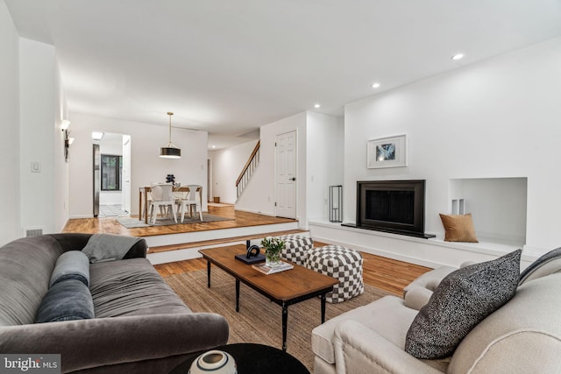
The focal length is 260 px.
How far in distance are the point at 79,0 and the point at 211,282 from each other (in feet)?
10.2

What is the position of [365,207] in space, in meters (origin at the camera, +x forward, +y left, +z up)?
(4.70, -1.55, -0.37)

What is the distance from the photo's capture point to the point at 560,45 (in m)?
2.88

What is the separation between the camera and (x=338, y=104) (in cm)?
526

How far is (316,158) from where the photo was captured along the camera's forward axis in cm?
579

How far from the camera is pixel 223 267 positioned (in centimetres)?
240

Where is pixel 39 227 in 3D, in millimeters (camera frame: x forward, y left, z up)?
(3109, 2919, -487)

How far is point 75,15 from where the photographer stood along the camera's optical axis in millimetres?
2514

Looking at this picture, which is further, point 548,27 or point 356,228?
point 356,228

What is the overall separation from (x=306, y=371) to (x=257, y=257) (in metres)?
1.67

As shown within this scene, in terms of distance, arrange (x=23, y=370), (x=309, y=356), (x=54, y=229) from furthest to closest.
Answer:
1. (x=54, y=229)
2. (x=309, y=356)
3. (x=23, y=370)

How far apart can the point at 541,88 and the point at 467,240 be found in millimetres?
2011

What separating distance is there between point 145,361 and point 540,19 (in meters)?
4.28

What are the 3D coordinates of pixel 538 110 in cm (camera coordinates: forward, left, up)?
(303, -304, 90)

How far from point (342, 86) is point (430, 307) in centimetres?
398

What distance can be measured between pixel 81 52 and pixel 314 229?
4760 mm

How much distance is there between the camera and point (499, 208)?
12.0 ft

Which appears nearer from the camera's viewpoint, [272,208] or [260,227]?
[260,227]

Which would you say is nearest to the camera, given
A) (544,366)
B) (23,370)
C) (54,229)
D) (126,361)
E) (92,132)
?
(544,366)

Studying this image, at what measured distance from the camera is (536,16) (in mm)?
2531

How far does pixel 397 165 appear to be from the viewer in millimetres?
4316

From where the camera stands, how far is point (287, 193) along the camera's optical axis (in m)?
6.21

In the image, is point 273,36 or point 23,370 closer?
point 23,370
